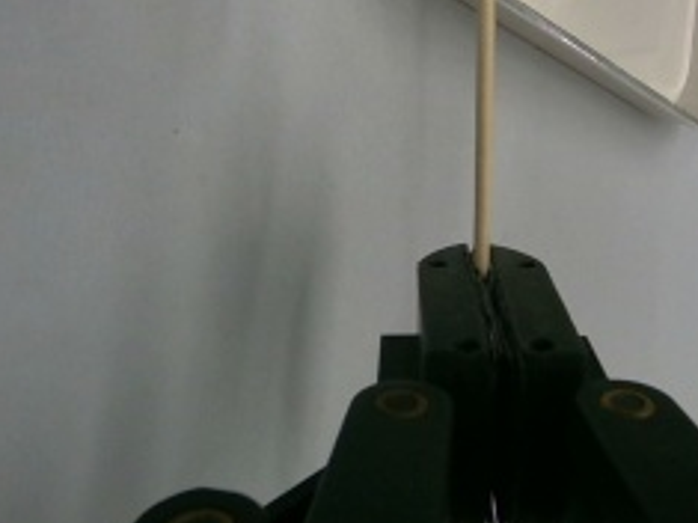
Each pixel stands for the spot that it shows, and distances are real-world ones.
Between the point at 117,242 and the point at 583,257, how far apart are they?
0.130m

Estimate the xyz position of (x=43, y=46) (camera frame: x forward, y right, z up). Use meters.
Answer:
(0.101, -0.045, 0.032)

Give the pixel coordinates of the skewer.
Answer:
[482, 66]

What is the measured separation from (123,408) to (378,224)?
0.201 feet

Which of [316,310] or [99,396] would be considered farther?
[316,310]

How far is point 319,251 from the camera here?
131 millimetres

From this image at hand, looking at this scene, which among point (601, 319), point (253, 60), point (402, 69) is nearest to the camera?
point (253, 60)

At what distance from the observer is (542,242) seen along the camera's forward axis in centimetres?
17.2

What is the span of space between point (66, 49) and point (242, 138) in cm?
3.1

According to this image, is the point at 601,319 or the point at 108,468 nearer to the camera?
the point at 108,468

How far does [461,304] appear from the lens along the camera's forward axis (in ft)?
0.288

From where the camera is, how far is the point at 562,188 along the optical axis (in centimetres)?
17.6

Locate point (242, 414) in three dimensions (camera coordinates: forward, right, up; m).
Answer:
(0.122, -0.019, -0.028)

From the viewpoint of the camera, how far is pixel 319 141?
12.9 centimetres

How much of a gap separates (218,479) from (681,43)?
0.197 meters

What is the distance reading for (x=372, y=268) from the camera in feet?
0.454

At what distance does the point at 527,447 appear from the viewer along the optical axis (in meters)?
0.076

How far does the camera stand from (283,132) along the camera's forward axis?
4.91 inches
